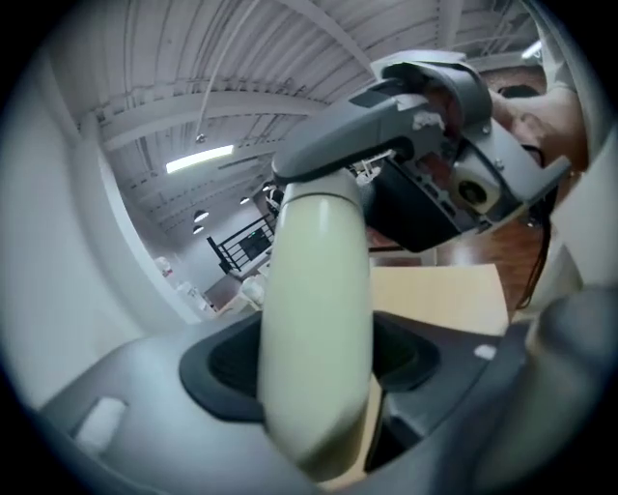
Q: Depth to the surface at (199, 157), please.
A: 168.7 cm
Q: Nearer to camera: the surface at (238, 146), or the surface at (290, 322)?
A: the surface at (290, 322)
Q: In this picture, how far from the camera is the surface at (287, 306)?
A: 6.3 cm
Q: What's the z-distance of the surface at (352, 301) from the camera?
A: 6.5 cm
